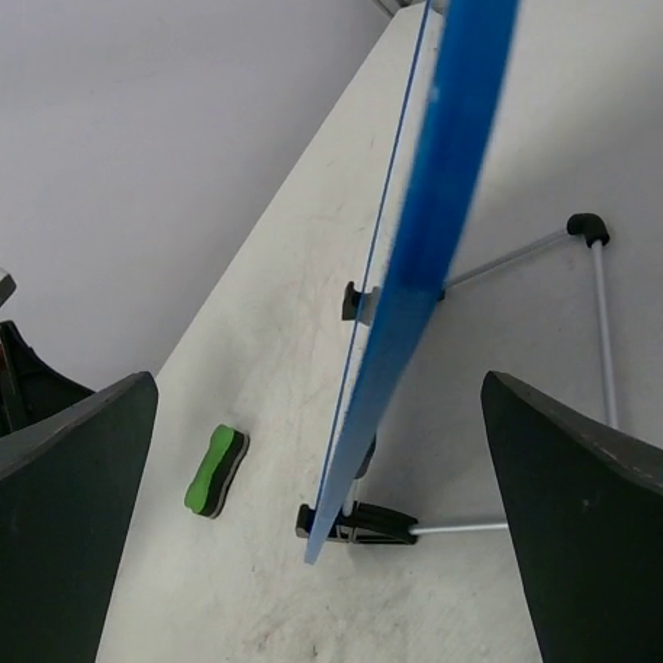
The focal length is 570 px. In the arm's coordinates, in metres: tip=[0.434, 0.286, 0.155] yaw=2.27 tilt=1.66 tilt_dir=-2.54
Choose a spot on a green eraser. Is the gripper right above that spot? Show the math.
Green eraser: pixel (206, 495)
Spot straight below the gripper: (601, 549)
Gap right in the picture ≈ -0.276 m
Gap up in the picture ≈ 0.135 m
Picture right, in the arm's axes = (cos(yaw), sin(yaw)) = (cos(2.27), sin(2.27)) = (-0.644, 0.765)
Picture up, in the arm's axes = (-sin(yaw), cos(yaw)) = (-0.765, -0.644)
Move = gap right · picture right + gap up · picture up = -0.276 · (-0.644, 0.765) + 0.135 · (-0.765, -0.644) = (0.074, -0.298) m
Goal = tip + move = (0.434, 0.286) + (0.074, -0.298) = (0.508, -0.012) m
Length of the move = √(0.074² + (-0.298)²) = 0.307 m
Lined up (within 0.02 m)? 0.307 ≥ 0.02, so no
